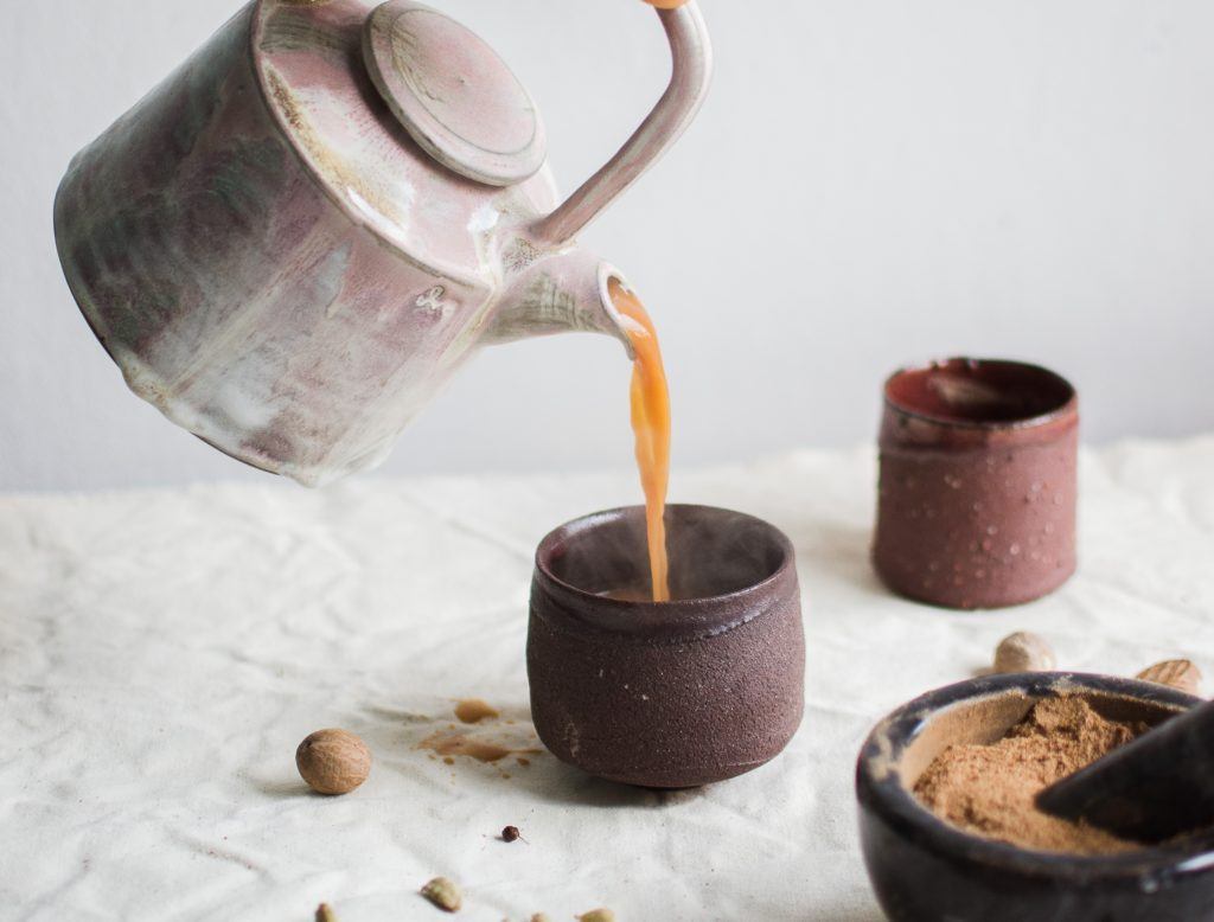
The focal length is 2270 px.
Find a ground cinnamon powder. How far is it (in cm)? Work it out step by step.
Pixel: (1021, 775)
Edges: (931, 810), (1145, 729)
Apparent span = sqrt((1145 - 931)^2 + (810 - 729)^2) = 229 px
True span ≈ 6.4 cm
Distance from the camera = focal length * true span / apparent span = 2270 * 6.4 / 229 = 63.4 cm
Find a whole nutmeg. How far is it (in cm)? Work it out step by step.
Pixel: (333, 761)
Edges: (295, 757), (370, 764)
Apparent span = sqrt((370 - 295)^2 + (764 - 757)^2) = 75 px
True span ≈ 2.4 cm
Distance from the camera = focal length * true span / apparent span = 2270 * 2.4 / 75 = 72.6 cm
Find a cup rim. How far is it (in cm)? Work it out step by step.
Pixel: (671, 608)
Edges: (536, 576), (793, 574)
Apparent span = sqrt((793 - 536)^2 + (576 - 574)^2) = 257 px
True span ≈ 7.8 cm
Distance from the camera = focal length * true span / apparent span = 2270 * 7.8 / 257 = 68.9 cm
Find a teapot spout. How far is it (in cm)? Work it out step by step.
Pixel: (556, 296)
Edges: (503, 296), (625, 287)
Apparent span = sqrt((625 - 503)^2 + (296 - 287)^2) = 122 px
True span ≈ 3.7 cm
Distance from the camera = focal length * true span / apparent span = 2270 * 3.7 / 122 = 68.8 cm
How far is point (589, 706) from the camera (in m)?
0.700
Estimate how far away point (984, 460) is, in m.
0.848
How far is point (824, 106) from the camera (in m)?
1.016
